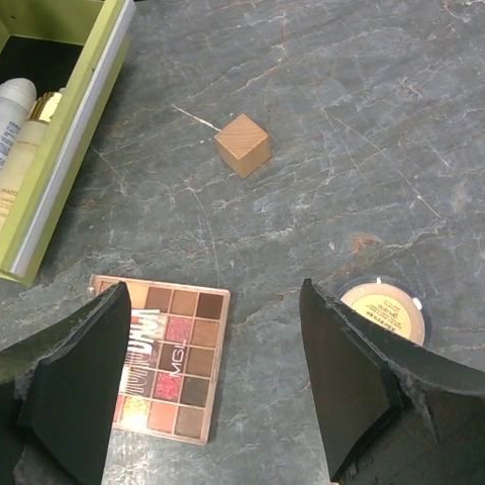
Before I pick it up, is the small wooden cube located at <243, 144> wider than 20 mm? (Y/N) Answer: Y
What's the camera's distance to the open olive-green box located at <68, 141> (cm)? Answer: 30.8 cm
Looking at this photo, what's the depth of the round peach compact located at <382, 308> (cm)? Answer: 26.6 cm
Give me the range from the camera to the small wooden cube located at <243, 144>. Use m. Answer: 0.322 m
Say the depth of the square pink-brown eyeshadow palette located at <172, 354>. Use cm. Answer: 29.7 cm
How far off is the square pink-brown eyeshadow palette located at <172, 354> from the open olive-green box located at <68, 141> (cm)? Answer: 16.5 cm
